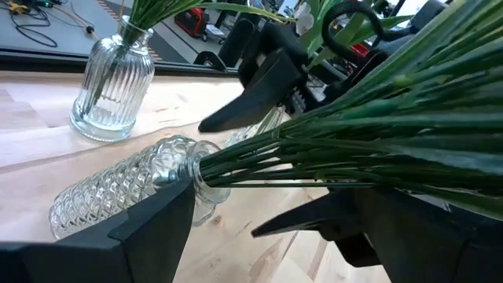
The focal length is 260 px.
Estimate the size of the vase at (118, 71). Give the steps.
Actual size ≈ 12.6 cm
Edge pixels: (96, 139), (134, 27)
Size in the image = √((134 − 96)² + (139 − 27)²) = 118 px
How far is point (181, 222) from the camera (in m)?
0.09
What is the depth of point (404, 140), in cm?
7.9
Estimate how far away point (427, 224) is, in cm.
6.8
